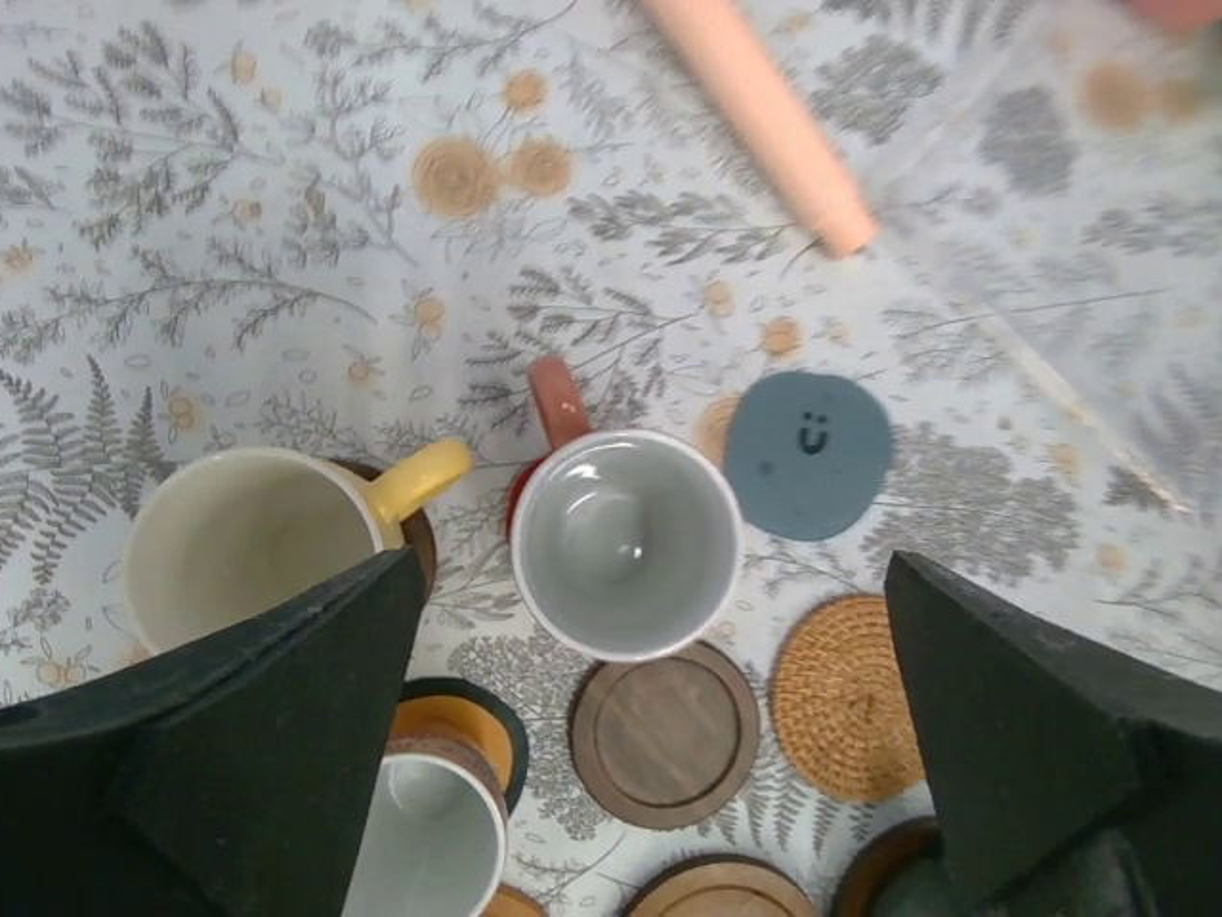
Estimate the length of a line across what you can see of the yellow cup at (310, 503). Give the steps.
Actual span ≈ 11.3 cm
Edge pixels: (125, 578), (462, 443)
Apparent span = √((462 - 125)² + (578 - 443)²) = 363 px
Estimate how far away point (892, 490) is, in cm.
41.5
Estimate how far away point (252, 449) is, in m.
0.264
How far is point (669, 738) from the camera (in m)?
0.383
